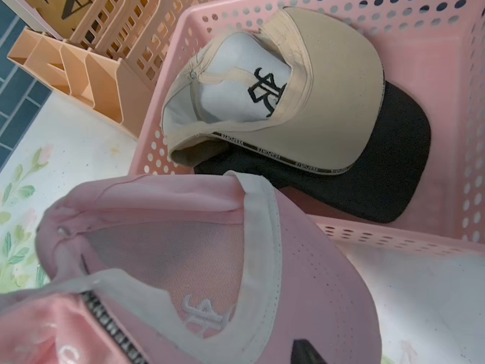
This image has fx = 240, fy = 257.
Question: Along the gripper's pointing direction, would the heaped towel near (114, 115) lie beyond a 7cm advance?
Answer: No heaped towel in view, so I can't say.

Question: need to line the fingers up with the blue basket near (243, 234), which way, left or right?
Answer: I can't see the blue basket here.

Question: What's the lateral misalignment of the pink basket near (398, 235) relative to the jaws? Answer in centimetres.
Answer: The lateral shift required before the jaws line up with the pink basket near (398, 235) is 13.3cm to the right.

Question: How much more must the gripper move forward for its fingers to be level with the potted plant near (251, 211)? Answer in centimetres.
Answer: This image doesn't seem to have a potted plant in it.

